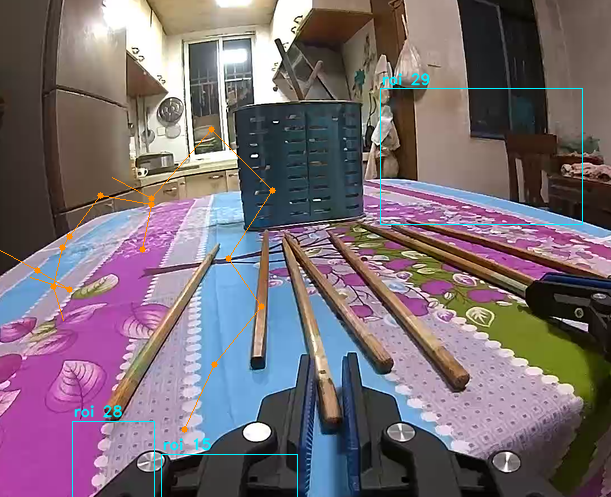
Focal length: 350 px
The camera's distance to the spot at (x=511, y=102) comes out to 176.4 cm.
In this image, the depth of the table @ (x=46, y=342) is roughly 16.5 cm.
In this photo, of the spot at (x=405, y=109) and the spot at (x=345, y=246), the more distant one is the spot at (x=405, y=109).
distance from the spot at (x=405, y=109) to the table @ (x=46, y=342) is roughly 172.2 cm
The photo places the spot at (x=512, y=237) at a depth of 29.8 cm.
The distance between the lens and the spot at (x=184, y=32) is 303.5 cm.
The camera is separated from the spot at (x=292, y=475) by 6.1 cm.
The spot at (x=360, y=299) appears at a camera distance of 19.8 cm.
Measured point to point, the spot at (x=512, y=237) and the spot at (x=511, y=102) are 203.7 cm apart.
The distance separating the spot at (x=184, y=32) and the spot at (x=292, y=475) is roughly 401.9 cm.
